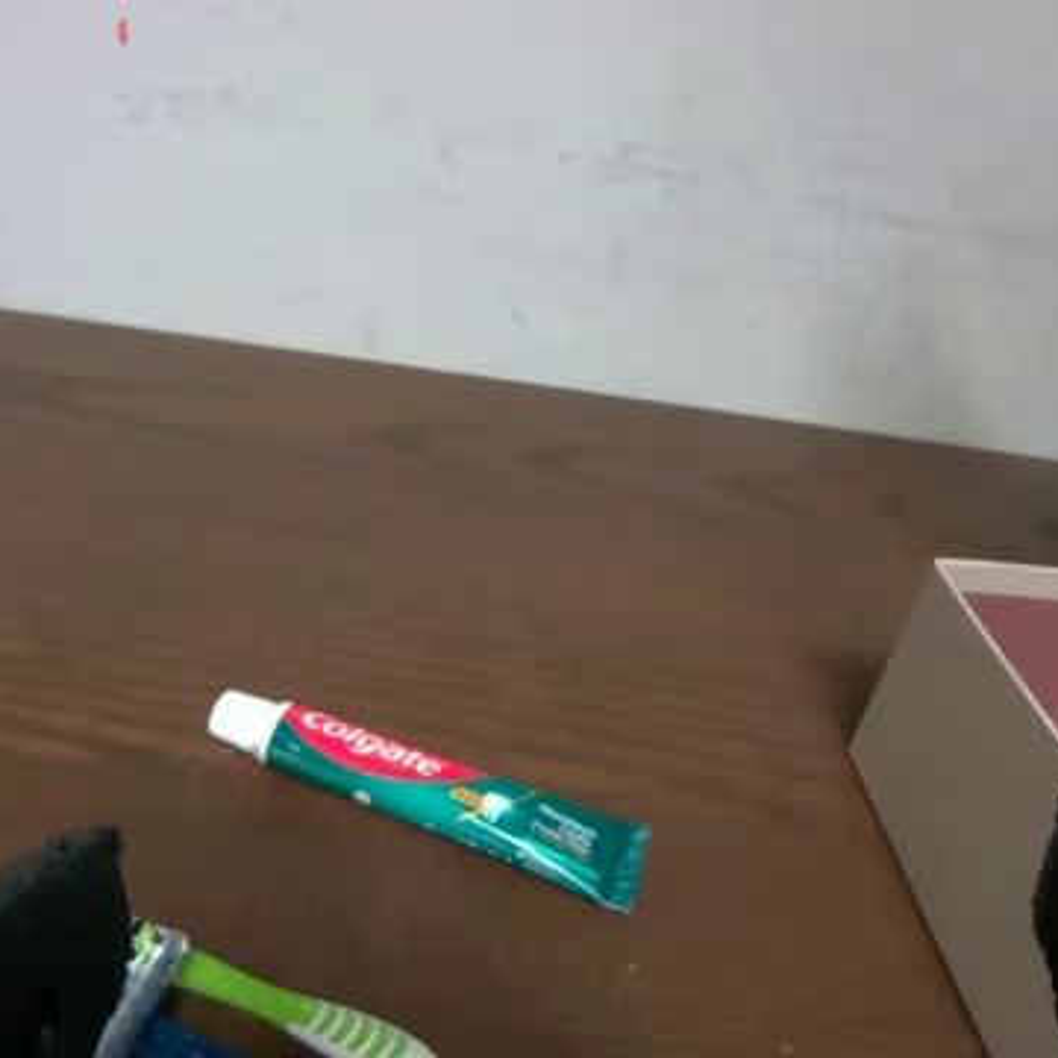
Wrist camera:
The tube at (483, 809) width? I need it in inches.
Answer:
0.8
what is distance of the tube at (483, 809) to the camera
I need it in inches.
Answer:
11.7
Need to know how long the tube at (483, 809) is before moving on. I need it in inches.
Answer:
5.7
